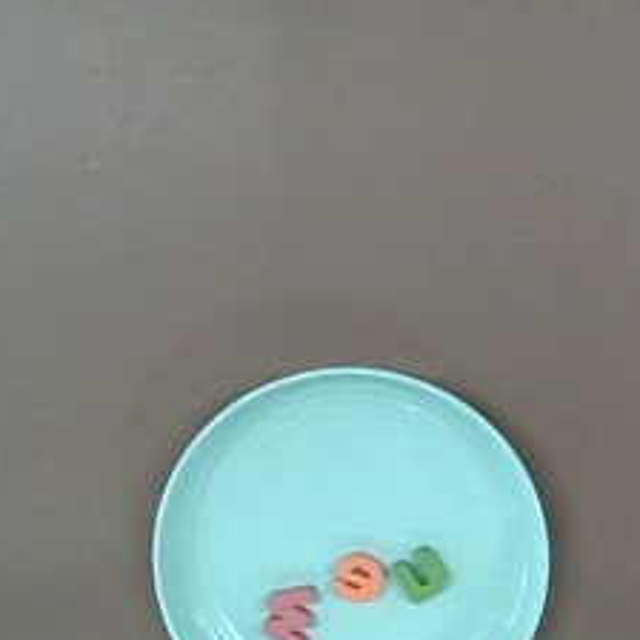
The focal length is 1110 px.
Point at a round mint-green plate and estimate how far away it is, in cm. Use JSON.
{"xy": [332, 464], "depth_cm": 56.7}
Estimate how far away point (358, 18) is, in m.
0.541
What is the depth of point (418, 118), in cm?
54.7
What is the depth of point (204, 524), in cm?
57.0
